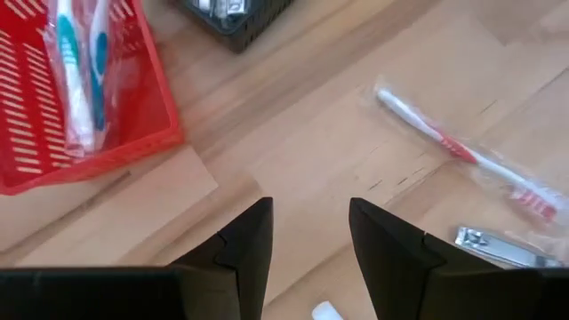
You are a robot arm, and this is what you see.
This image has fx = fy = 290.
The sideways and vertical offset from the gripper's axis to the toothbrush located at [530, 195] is 18.0 centimetres right and 4.4 centimetres down.
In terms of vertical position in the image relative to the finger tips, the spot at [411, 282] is further down.
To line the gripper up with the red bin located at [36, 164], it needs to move 18.1 centimetres left.
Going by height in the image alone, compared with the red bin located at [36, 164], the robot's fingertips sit lower.
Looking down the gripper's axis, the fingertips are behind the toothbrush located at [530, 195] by 10.5 centimetres.
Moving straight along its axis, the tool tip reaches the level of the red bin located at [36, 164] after 8.5 centimetres.
